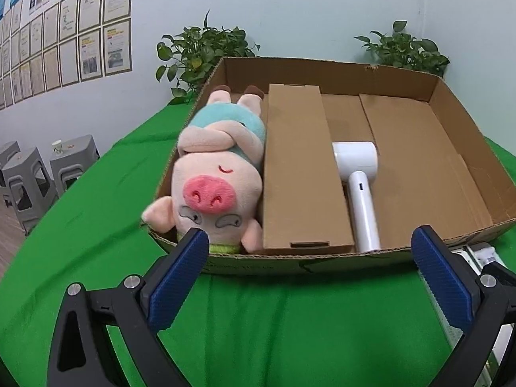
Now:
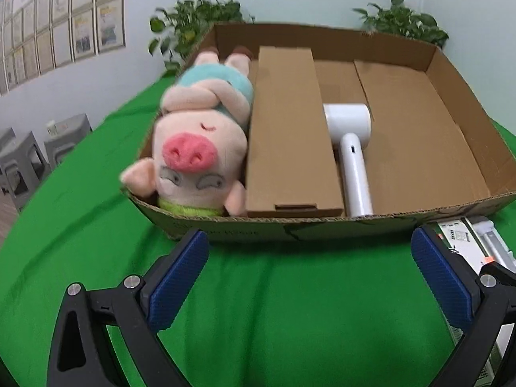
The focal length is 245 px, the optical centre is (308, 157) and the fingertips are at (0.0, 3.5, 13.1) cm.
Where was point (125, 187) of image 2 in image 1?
[145, 224]
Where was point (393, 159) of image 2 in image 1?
[399, 192]
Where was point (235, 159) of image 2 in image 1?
[252, 200]
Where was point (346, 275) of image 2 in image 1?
[356, 303]
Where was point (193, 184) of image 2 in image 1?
[213, 223]
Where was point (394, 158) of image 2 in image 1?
[400, 191]
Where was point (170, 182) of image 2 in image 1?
[190, 220]
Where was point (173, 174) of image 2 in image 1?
[193, 213]
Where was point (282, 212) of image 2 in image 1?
[297, 249]
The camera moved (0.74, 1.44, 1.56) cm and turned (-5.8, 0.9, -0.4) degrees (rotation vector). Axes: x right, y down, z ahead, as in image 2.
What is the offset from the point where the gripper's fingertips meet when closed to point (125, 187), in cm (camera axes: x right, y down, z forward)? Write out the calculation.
Match in image 1: (145, 224)
Lens distortion: too large to triangulate
Estimated depth: about 16.1 cm
Right of the camera: about -15.2 cm
Down from the camera: about 2.5 cm
From the fingertips = (right, down, depth) - fingertips = (-15.2, 2.5, 16.1) - (0.0, 3.5, 13.1) = (-15.2, -1.0, 3.0) cm
Would the fingertips close on that exact spot? no
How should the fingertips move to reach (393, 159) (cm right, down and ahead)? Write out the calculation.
Match in image 1: (399, 192)
Lens distortion: small
Without the rotation = (399, 192) rotated by (5.8, -0.9, 0.4) degrees = (394, 167)
Disparity in y = 167 - 159 = 8 px, too small to triangulate
Estimated depth: about 31.0 cm
Right of the camera: about 11.2 cm
Down from the camera: about 0.3 cm
From the fingertips = (right, down, depth) - fingertips = (11.2, 0.3, 31.0) - (0.0, 3.5, 13.1) = (11.2, -3.2, 17.9) cm
Would the fingertips close on that exact spot? no
